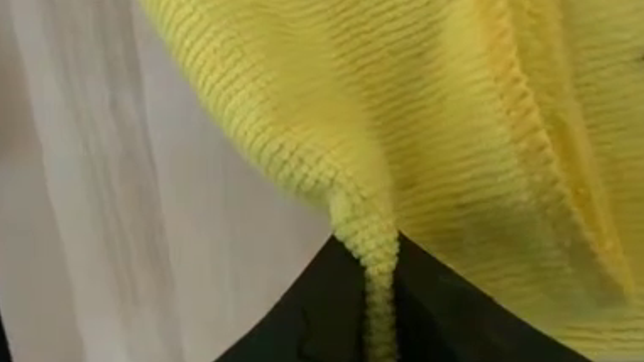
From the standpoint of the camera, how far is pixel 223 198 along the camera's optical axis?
0.15 m

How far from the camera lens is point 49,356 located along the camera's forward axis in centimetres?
21.1

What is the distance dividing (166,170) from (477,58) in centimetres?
9.3

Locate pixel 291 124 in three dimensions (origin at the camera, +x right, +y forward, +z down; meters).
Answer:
(-0.005, 0.097, -0.010)

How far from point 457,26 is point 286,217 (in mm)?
65

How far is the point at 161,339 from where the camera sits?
0.18 m

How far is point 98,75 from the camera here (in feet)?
0.51

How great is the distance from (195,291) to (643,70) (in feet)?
0.42

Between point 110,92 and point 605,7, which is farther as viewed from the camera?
point 110,92

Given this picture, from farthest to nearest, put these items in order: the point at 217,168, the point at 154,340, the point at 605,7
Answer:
the point at 154,340 > the point at 217,168 > the point at 605,7

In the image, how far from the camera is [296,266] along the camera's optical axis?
145 millimetres

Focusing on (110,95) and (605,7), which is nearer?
(605,7)

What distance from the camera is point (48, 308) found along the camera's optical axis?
202 millimetres

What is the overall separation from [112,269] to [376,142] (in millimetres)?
114

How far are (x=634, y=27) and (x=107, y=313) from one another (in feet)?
0.57

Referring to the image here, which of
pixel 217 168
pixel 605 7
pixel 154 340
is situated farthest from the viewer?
pixel 154 340

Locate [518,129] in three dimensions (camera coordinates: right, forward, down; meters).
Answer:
(0.034, 0.096, -0.009)

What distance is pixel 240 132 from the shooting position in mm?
98

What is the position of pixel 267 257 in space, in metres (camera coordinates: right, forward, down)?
(-0.014, 0.148, 0.020)

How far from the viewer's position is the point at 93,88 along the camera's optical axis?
0.16 m

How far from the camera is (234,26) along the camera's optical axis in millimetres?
100

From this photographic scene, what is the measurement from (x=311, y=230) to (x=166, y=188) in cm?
4.6

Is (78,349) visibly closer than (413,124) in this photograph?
No
